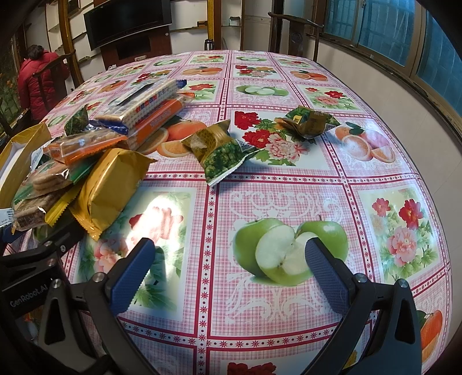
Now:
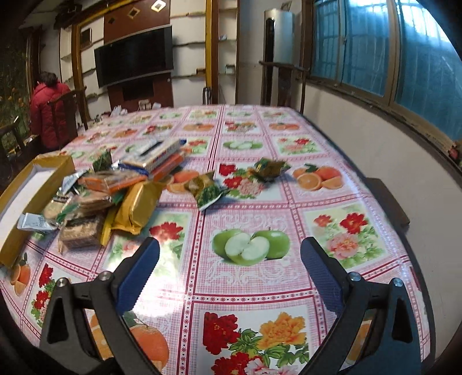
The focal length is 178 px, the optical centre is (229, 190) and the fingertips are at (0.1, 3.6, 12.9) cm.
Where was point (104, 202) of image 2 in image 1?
[60, 180]
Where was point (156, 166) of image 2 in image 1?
[141, 117]
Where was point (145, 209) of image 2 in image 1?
[115, 194]
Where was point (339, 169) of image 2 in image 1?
[386, 137]
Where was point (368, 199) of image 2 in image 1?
[420, 183]
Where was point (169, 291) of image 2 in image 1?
[169, 332]
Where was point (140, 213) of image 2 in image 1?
[103, 202]
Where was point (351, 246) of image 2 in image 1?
[411, 246]
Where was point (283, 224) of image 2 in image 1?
[337, 210]
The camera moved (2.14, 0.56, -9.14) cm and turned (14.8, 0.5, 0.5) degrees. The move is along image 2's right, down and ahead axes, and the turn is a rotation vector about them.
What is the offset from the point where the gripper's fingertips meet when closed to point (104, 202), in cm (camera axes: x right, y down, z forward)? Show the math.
Match in image 1: (60, 180)
Lens distortion: too large to triangulate
Estimated depth: about 18.7 cm
Right of the camera: about -16.0 cm
Down from the camera: about 1.6 cm
From the fingertips = (right, down, depth) - fingertips = (-16.0, 1.6, 18.7) - (0.1, 3.6, 12.9) = (-16.1, -2.0, 5.8) cm
Between the fingers? no
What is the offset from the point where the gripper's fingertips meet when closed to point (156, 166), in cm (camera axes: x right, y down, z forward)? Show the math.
Match in image 1: (141, 117)
Lens distortion: too large to triangulate
Estimated depth: about 26.8 cm
Right of the camera: about -11.7 cm
Down from the camera: about -3.9 cm
From the fingertips = (right, down, depth) - fingertips = (-11.7, -3.9, 26.8) - (0.1, 3.6, 12.9) = (-11.8, -7.5, 13.9) cm
Between the fingers? no
